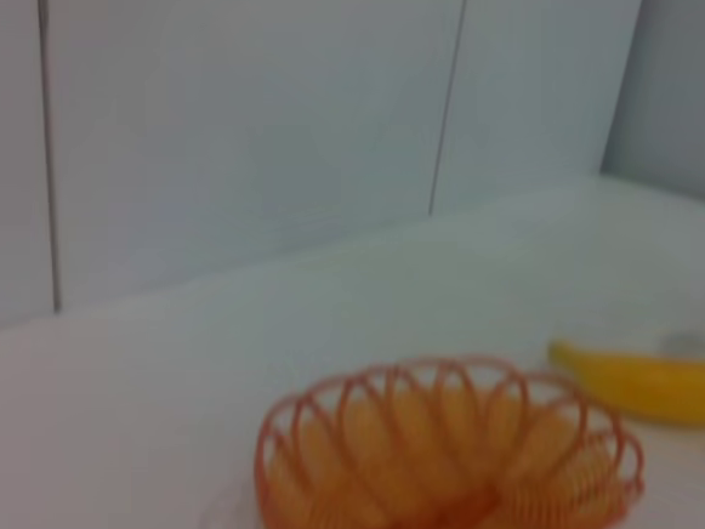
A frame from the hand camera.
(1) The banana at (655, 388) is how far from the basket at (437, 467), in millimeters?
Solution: ~154 millimeters.
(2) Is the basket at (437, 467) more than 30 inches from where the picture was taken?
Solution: No.
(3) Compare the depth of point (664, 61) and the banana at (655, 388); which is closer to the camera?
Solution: The banana at (655, 388).
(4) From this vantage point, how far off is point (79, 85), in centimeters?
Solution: ~41.9 centimeters.
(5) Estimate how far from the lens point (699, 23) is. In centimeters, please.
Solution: ~85.6 centimeters.
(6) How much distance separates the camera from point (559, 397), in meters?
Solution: ~0.438 meters.
